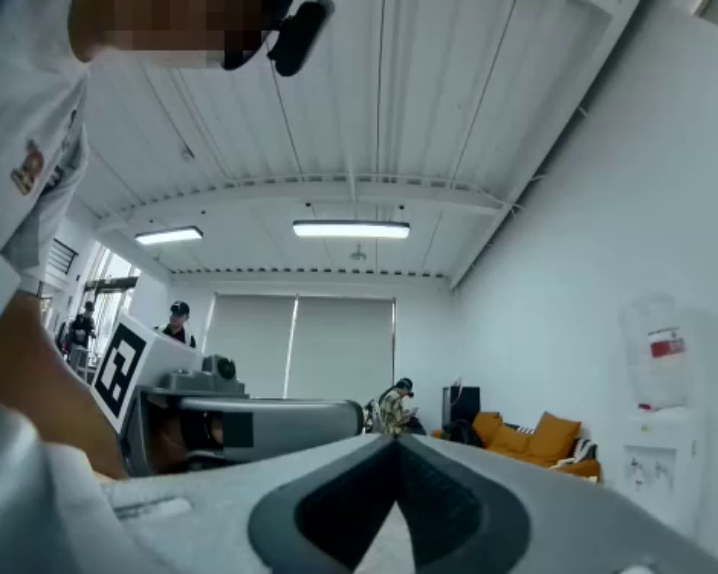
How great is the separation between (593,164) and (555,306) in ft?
3.578

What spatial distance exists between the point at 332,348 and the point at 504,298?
2671 millimetres

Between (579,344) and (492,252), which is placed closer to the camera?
(579,344)

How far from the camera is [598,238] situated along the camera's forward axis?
0.993 meters

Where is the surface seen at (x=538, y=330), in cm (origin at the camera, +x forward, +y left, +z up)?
(156.3, -151.3, -33.7)

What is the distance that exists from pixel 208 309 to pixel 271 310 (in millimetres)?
1212

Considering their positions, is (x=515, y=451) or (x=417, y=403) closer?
(x=515, y=451)

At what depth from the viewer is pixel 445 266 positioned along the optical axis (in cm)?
361.3

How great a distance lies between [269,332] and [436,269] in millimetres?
3008

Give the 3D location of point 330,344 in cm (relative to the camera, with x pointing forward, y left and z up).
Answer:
(371.0, 47.6, -92.8)

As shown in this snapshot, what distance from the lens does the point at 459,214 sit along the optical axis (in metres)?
2.490

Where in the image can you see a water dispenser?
[656, 423]

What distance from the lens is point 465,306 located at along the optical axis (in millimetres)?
3397

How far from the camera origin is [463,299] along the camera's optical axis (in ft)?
11.485

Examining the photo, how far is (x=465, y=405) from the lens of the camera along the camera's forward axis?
2.509m

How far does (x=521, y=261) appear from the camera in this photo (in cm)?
193.5

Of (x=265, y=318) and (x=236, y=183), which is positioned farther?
(x=265, y=318)

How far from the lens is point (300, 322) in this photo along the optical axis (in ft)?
12.807
